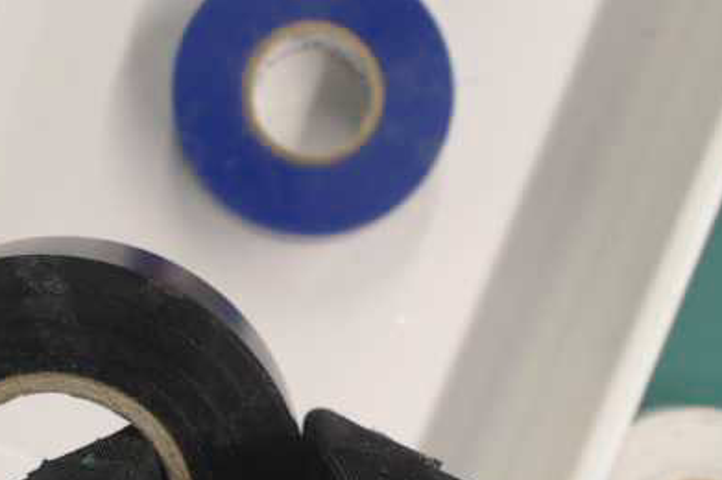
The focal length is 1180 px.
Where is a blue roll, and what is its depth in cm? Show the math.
Pixel: (359, 13)
Edge pixels: (174, 101), (451, 101)
Span in the image = 451 - 174 = 277 px
True span ≈ 7.5 cm
Distance = focal length × true span / span in the image = 1180 × 7.5 / 277 = 31.9 cm
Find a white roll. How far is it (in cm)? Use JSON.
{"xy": [719, 458], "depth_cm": 32.0}
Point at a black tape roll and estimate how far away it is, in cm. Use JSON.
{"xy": [191, 351], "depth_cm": 14.9}
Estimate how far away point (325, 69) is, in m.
0.325
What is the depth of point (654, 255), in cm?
30.0
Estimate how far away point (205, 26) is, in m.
0.318
